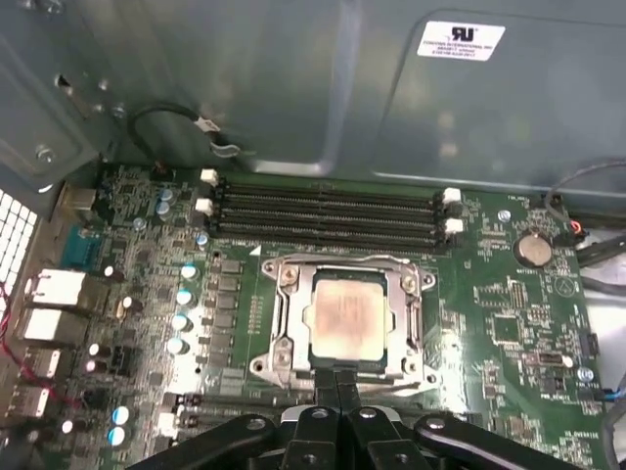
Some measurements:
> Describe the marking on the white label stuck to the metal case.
Black logo with small printed text
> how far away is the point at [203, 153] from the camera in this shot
23.8cm
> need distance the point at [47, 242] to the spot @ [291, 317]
13.5cm
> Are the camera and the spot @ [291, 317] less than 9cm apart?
no
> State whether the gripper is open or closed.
Closed
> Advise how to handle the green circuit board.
Hold by the edges, avoiding static
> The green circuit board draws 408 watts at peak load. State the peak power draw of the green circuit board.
408 watts
